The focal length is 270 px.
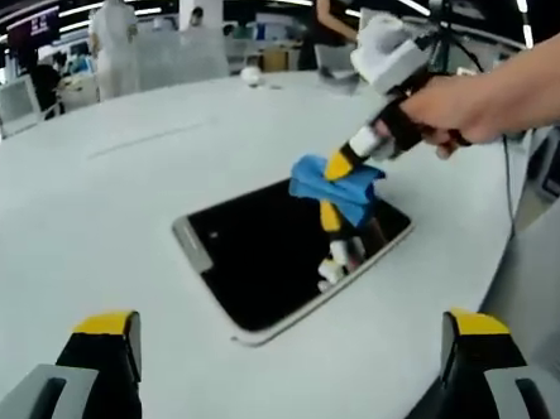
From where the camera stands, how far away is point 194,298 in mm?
208

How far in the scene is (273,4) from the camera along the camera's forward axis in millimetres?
4604

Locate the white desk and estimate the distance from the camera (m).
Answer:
[92, 215], 0.288 m

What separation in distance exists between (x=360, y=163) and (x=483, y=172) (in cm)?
34.9

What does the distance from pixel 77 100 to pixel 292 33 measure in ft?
14.210

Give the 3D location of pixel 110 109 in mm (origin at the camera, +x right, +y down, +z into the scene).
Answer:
(-587, -337, 746)

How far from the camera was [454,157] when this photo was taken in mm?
471

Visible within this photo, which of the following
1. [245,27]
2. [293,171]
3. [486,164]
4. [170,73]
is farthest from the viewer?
[245,27]

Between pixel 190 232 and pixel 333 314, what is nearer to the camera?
pixel 333 314

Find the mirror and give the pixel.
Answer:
[274, 251]

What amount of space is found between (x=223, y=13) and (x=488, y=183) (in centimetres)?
416.9

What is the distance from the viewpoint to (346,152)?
282 millimetres

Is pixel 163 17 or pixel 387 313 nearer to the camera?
pixel 387 313

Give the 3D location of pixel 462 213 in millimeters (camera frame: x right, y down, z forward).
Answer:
(252, 9, 312)

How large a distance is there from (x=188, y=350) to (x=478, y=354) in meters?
0.178

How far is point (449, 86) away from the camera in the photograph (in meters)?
0.185

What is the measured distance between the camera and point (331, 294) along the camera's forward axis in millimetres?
213

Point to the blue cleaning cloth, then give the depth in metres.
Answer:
(355, 194), 0.306 metres

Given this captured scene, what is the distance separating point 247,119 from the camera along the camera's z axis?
589 millimetres

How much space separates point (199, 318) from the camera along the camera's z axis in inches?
7.58
